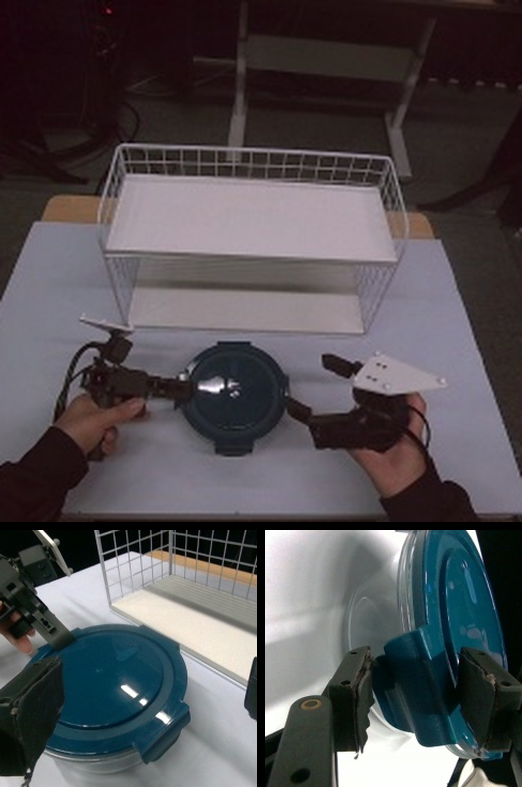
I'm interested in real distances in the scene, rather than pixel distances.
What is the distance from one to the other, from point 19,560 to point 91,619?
0.148 metres

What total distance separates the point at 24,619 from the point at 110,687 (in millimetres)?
143

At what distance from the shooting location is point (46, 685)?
8.1 cm

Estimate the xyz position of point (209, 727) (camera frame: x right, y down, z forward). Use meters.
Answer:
(0.079, 0.067, 0.225)

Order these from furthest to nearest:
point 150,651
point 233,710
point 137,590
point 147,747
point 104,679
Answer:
point 137,590
point 233,710
point 150,651
point 104,679
point 147,747

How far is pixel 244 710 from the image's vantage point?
9.26 inches

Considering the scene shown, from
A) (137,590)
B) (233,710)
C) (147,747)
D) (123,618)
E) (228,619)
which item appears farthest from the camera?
(137,590)

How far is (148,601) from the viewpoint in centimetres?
39.4

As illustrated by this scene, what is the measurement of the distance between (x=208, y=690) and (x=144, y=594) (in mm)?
222

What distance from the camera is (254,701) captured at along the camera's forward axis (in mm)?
87

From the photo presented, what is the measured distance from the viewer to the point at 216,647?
29.2 cm

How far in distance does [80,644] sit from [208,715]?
14.8 cm

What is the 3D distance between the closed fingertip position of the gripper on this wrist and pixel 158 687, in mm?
71

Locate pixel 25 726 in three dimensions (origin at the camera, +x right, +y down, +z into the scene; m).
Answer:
(-0.030, 0.020, 0.068)

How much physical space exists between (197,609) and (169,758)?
23.6 cm

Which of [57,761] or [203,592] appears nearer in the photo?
[57,761]

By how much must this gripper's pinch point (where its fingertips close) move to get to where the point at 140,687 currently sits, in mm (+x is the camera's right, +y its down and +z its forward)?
(-1, 16, 69)

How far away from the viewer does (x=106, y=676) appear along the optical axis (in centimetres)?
19.5

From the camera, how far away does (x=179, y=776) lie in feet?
0.638

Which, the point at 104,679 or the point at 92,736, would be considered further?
the point at 104,679

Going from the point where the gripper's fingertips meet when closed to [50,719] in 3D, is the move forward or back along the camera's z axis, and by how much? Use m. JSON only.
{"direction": "back", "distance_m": 0.028}

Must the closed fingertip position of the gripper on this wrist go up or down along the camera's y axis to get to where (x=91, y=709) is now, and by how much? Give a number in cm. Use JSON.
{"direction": "down", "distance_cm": 3.1}

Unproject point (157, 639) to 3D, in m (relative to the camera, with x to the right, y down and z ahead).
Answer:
(0.028, -0.018, 0.227)

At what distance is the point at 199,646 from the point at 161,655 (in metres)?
0.107

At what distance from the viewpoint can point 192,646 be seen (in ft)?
0.979

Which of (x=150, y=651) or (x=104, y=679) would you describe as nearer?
(x=104, y=679)

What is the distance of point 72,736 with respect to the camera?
6.19 inches
